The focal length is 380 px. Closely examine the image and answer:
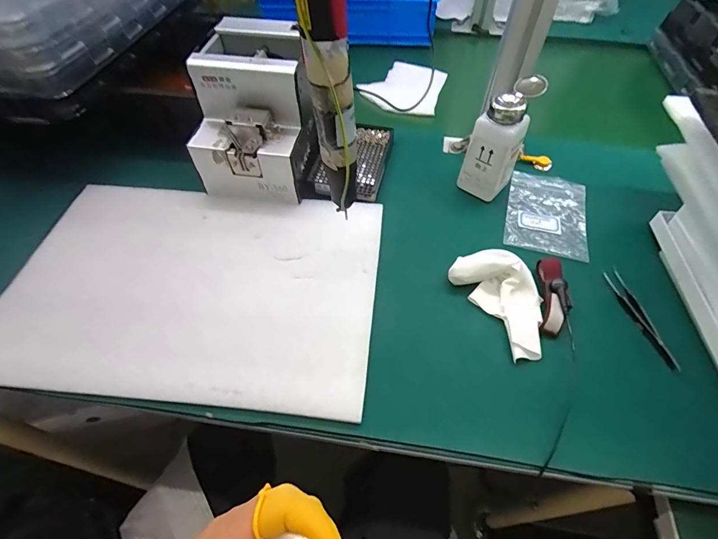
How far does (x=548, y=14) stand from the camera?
15.68 inches

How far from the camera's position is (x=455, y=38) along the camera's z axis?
80.9 centimetres

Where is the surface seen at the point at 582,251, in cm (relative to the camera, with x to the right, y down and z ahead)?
(26.0, -2.1, 44.0)

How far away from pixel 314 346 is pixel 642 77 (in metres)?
0.935

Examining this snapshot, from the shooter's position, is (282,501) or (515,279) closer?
(282,501)

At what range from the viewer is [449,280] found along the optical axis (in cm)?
41.2

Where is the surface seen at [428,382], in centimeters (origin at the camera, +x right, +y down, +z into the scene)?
(6.8, 11.0, 36.7)

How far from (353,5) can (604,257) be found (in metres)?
0.549

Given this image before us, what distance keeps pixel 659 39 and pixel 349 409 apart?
90.6 cm

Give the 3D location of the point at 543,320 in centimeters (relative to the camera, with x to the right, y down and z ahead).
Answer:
(18.6, 5.2, 38.1)

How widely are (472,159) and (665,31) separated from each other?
0.609 metres

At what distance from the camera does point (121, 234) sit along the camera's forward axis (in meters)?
0.461

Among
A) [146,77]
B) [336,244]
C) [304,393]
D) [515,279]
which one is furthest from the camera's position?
[146,77]

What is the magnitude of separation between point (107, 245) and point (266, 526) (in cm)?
38.9

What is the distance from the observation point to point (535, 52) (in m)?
0.429

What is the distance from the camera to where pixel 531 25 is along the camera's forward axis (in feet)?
1.336

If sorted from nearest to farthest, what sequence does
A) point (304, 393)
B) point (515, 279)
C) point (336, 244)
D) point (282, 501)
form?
point (282, 501) → point (304, 393) → point (515, 279) → point (336, 244)

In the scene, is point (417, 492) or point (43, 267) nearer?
point (43, 267)

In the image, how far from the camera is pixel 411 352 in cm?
38.4

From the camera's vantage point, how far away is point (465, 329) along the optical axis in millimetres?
394

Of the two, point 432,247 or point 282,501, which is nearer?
point 282,501

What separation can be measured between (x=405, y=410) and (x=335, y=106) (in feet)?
0.882

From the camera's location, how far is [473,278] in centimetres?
40.4
